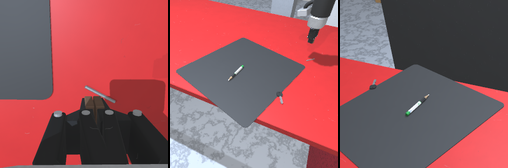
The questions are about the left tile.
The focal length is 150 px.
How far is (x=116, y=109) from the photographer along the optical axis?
21.8cm

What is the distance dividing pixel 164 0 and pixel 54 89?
6.66 inches

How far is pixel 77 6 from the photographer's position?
175mm

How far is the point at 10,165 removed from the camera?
9.49 inches

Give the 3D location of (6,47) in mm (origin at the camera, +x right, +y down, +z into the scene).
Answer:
(-95, -45, 183)

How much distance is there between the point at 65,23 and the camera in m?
0.180

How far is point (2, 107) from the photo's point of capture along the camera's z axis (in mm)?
209

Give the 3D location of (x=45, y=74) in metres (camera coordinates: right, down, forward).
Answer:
(-0.050, -0.012, 0.195)

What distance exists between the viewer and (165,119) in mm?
227

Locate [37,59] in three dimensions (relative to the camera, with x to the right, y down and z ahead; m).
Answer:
(-0.059, -0.031, 0.189)

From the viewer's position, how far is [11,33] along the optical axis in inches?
7.01

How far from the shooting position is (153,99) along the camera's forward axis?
21.6 cm

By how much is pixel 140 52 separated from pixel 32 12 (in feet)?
0.455

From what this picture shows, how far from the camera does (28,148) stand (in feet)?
0.763

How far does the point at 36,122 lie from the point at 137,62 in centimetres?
16.3

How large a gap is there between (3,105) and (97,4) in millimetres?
181
